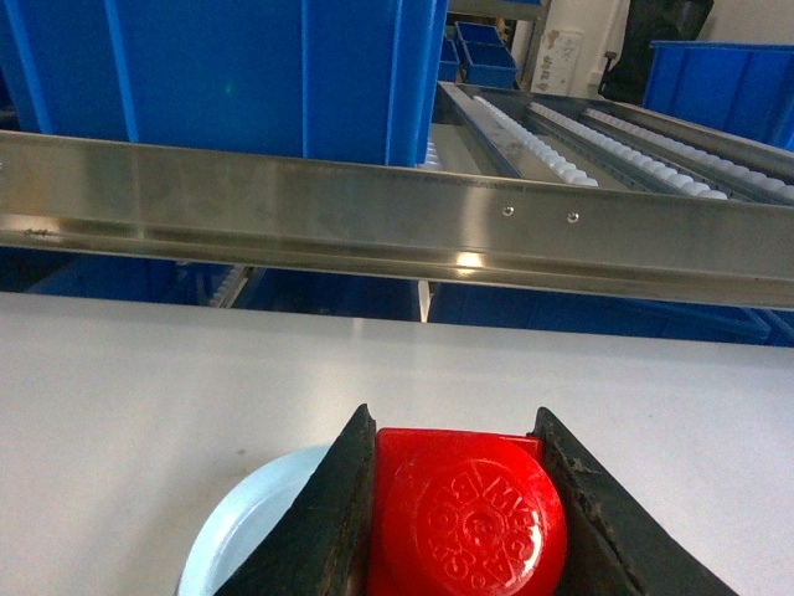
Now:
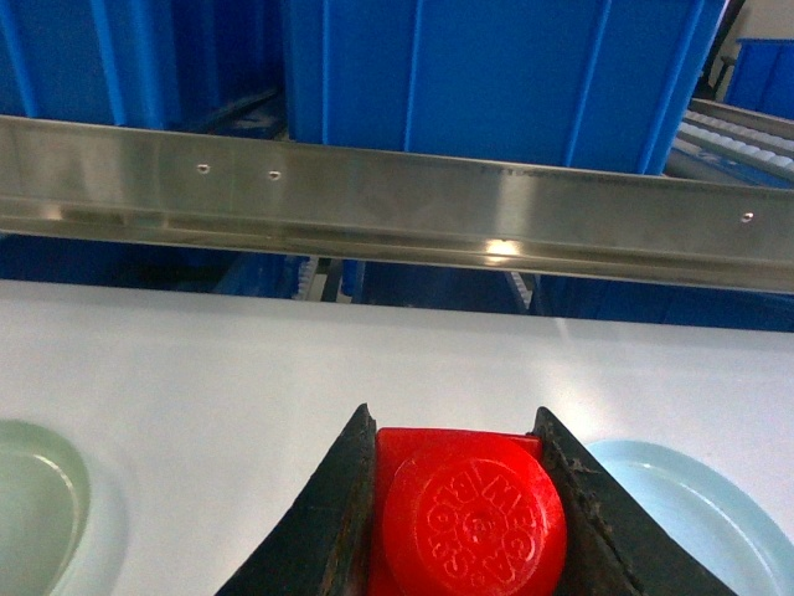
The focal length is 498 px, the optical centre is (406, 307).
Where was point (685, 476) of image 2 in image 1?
hidden
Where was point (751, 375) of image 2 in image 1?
[552, 382]
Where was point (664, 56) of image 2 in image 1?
[380, 40]
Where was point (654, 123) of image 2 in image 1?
[388, 112]
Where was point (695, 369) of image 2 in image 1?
[491, 375]
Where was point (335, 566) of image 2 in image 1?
on the gripper
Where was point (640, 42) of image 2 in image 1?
[350, 26]
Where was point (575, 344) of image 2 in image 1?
[368, 347]
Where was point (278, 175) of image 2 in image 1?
out of view
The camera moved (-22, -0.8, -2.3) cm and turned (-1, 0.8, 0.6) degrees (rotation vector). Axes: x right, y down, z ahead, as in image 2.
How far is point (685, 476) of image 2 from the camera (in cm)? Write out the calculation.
In image 1: hidden, so can't triangulate
Depth by eye ≈ 38.9 cm
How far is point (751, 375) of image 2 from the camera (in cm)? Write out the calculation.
In image 1: (552, 382)
Lens distortion: small
Without the rotation = (552, 382) rotated by (1, -0.8, -0.6) degrees = (545, 371)
Shift in x = 545 - 751 = -206 px
Pixels from centre = 545 - 406 = 139 px
Depth = (focal length × move right - pixels from centre × move ahead) / shift = (498 × (-22) - 139 × (-2.3)) / (-206) = (-10956 - (-319.7)) / (-206) = -10636.3 / (-206) = 51.6 cm
